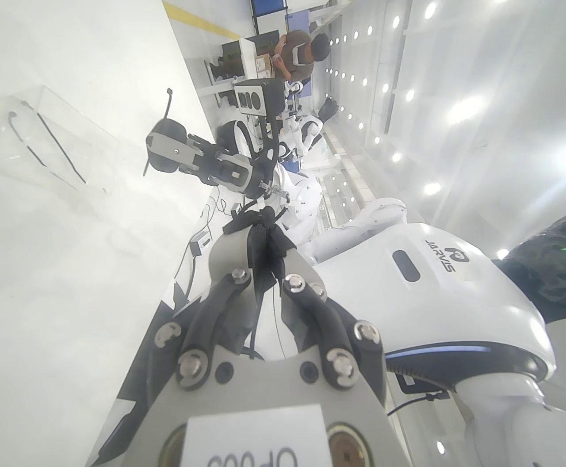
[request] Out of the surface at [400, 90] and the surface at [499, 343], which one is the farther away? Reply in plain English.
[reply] The surface at [400, 90] is further.
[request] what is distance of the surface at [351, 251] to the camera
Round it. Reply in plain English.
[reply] 47 cm from the camera.
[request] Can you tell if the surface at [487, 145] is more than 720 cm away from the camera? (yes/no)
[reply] No
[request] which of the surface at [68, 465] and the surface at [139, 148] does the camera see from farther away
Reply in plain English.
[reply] The surface at [139, 148] lies farther out.
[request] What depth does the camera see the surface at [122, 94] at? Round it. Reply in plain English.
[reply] Estimated at 37 cm.
